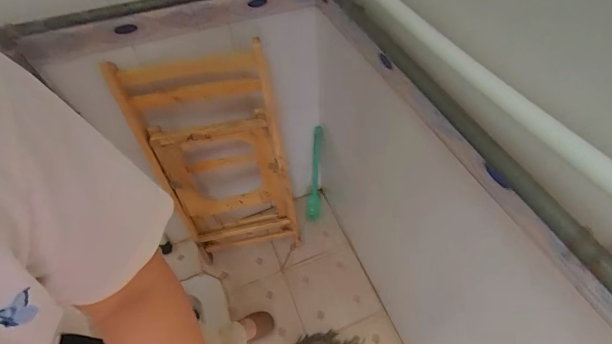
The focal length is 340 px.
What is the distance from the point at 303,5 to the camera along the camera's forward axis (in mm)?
924

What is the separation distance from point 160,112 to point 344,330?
95.0cm

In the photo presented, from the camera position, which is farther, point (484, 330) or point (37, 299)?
point (484, 330)

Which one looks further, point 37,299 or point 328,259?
point 328,259

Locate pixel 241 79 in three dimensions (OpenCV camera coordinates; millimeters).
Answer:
(-179, -254, 948)

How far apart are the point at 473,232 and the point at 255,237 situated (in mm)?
822

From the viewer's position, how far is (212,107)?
984mm

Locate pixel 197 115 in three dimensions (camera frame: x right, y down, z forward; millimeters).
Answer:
(-312, -162, 992)

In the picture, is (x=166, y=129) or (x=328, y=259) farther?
(x=328, y=259)

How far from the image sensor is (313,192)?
146.4 cm

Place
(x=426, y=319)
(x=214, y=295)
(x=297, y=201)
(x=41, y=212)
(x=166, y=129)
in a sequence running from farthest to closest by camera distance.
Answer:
(x=297, y=201) > (x=214, y=295) > (x=426, y=319) > (x=166, y=129) > (x=41, y=212)

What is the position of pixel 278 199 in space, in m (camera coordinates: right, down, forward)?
(-0.106, 0.108, 1.317)

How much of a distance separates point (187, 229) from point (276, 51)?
0.73m

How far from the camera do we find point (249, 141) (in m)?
1.03

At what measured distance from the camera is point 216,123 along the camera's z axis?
1003 millimetres

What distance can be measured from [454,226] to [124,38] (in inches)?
46.83

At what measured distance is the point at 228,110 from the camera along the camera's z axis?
995 millimetres

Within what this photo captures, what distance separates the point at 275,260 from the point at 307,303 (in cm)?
21.3

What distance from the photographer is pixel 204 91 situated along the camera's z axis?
0.96m

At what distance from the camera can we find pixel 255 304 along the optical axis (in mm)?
1332

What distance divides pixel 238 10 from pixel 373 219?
0.95 metres

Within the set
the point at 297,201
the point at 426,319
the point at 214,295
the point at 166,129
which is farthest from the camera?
the point at 297,201

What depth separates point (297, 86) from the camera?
1195mm
